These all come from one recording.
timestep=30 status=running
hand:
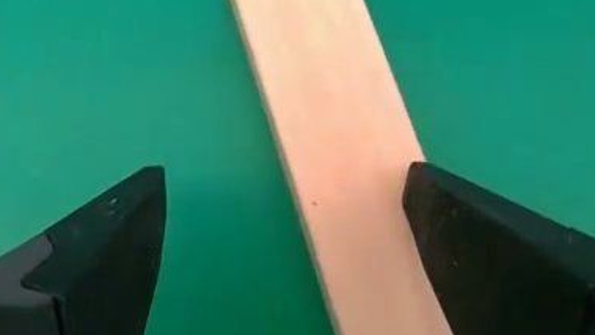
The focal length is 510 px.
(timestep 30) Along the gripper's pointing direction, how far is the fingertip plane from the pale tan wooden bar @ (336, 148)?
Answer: About 0.012 m
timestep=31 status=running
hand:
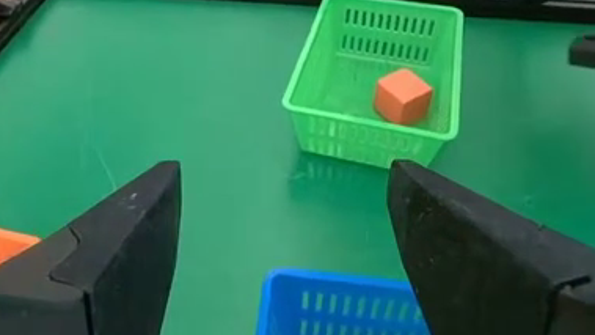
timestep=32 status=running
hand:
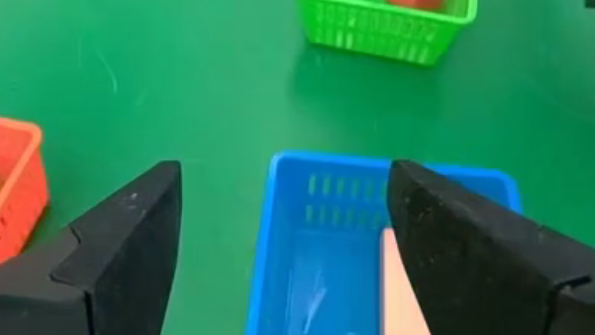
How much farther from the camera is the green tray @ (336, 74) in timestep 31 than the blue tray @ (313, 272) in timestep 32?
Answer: 0.173 m
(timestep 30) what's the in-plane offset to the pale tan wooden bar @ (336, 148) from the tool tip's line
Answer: Right: 0.013 m, then up: 0.005 m
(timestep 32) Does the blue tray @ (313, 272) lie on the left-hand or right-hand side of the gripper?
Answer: Right
